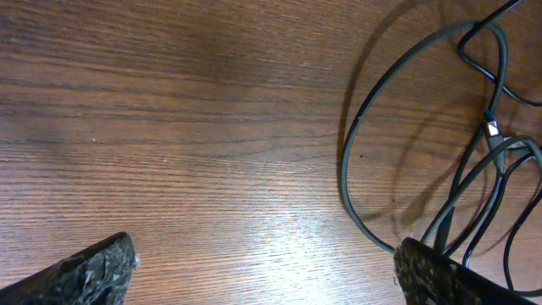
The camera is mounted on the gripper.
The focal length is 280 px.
- Which is farther from the spot the photo was taken from, the spot at (x=223, y=44) or the spot at (x=434, y=65)?
- The spot at (x=434, y=65)
- Is the spot at (x=151, y=212) nearer the camera than the spot at (x=53, y=108), or is it the reverse?
- The spot at (x=53, y=108)
- Can you tell if the spot at (x=26, y=224) is closer to the camera than the spot at (x=142, y=271)? Write 1 for yes and 0 for no.
- 1
